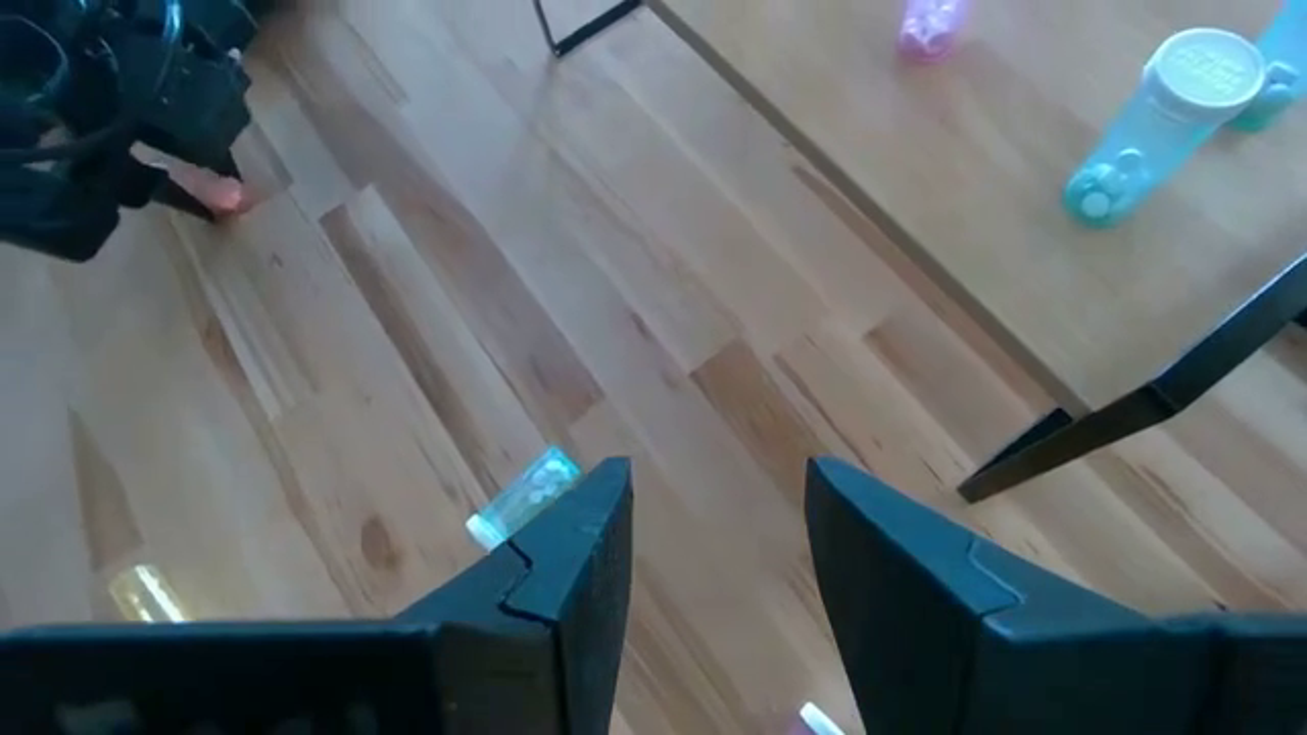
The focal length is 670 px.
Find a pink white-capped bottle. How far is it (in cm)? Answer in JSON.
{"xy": [920, 31], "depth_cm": 25.0}
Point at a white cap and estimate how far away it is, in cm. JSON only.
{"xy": [1205, 72], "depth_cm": 17.5}
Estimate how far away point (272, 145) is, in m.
0.478
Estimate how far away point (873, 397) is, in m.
0.369
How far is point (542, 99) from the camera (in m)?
0.466
